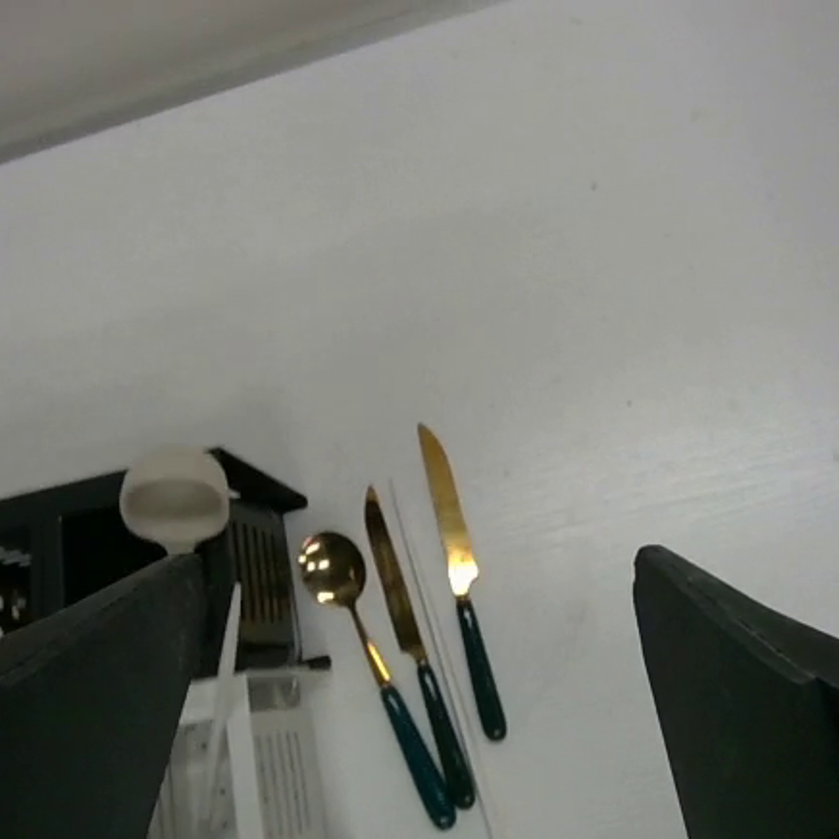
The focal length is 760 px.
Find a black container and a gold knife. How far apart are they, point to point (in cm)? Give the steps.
Black container: at (58, 543), depth ≈ 36.4 cm
Gold knife: at (460, 557), depth ≈ 46.1 cm
Gap across the image ≈ 19.7 cm
Depth gap = 46.1 − 36.4 = 9.7 cm
Distance = √(gap across the image² + depth gap²) = √(19.7² + 9.7²) = 22.0 cm
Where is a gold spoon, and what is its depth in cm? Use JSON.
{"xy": [331, 562], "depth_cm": 45.9}
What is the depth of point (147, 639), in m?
0.119
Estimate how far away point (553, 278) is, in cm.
49.7
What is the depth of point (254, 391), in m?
0.511
